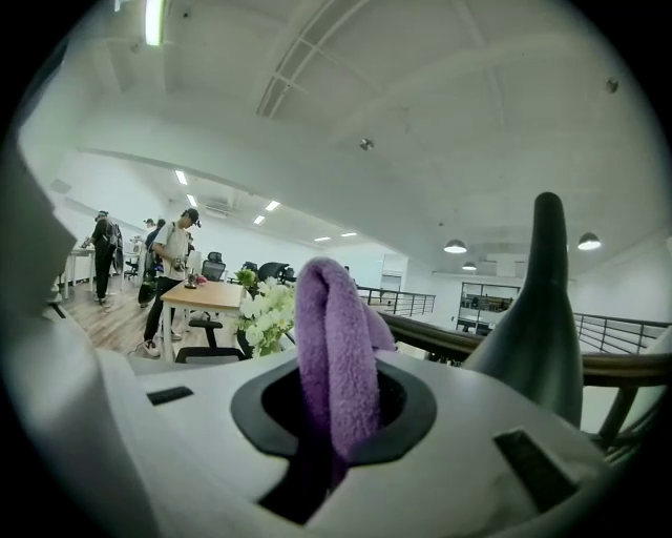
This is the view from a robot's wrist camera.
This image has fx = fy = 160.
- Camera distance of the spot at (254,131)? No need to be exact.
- About 180 cm
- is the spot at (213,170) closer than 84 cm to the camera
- Nope
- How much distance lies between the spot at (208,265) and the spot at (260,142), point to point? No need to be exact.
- About 239 cm
